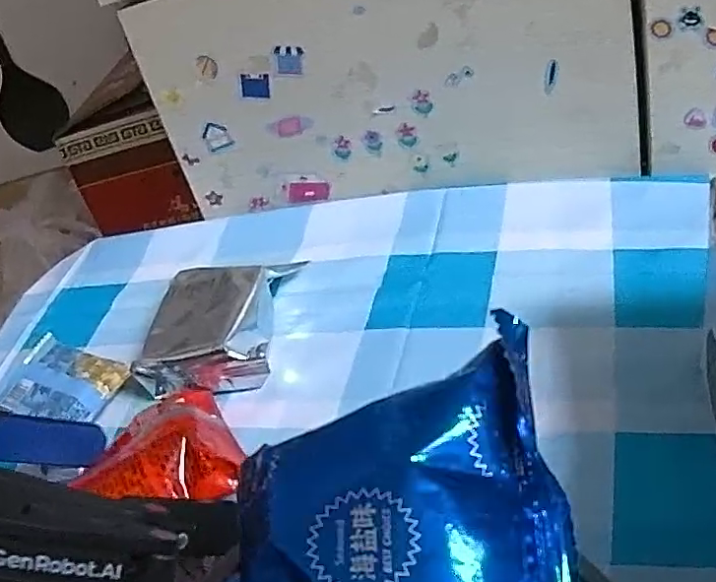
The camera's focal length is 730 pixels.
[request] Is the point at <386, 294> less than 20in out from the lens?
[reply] Yes.
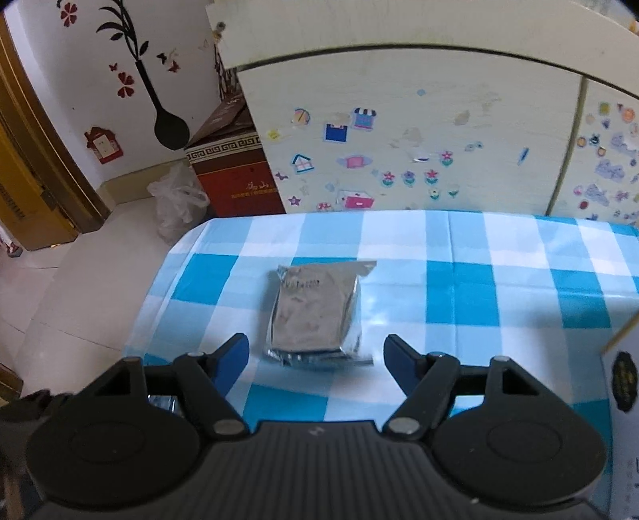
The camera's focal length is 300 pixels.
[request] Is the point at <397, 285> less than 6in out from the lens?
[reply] No.
